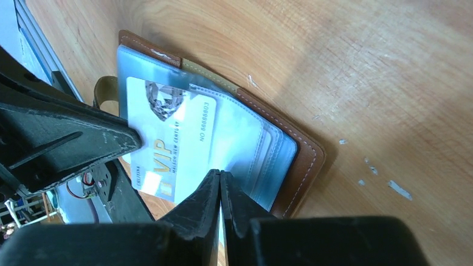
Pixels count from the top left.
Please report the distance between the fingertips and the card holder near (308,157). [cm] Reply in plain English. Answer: Close to 5.6 centimetres.
